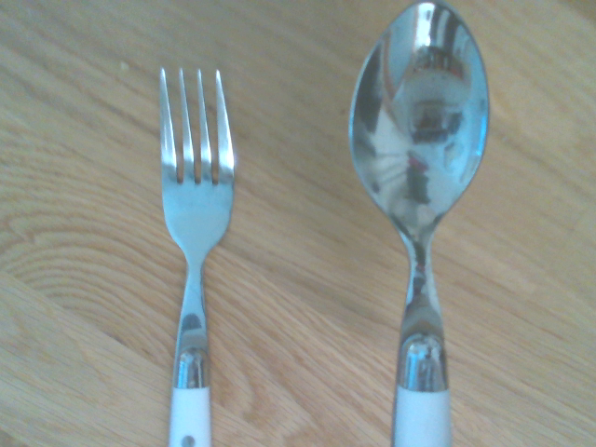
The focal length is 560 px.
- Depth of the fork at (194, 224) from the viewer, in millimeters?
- roughly 216 millimeters
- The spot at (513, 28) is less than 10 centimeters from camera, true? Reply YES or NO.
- NO
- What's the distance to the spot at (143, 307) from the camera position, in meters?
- roughly 0.219 meters
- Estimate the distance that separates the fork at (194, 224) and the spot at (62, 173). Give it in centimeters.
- roughly 5.4 centimeters
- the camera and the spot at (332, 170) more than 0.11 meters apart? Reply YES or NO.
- YES
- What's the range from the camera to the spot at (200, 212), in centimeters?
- roughly 21.6 centimeters
